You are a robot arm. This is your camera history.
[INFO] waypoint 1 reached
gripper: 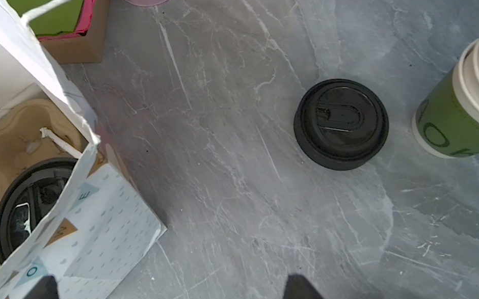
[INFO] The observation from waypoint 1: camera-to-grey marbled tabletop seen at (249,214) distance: 39.1 cm
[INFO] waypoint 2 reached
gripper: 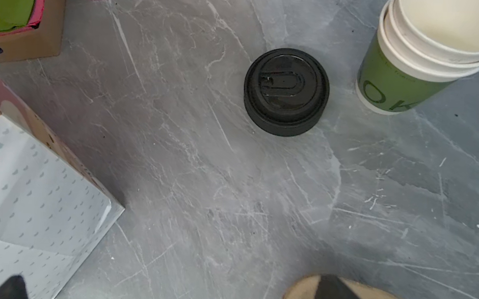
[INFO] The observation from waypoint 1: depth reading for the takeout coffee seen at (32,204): 21.9 cm
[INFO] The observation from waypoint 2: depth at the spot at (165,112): 40.7 cm
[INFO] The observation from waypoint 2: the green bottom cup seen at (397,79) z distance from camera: 34.0 cm
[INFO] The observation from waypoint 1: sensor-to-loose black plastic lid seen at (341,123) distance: 38.1 cm
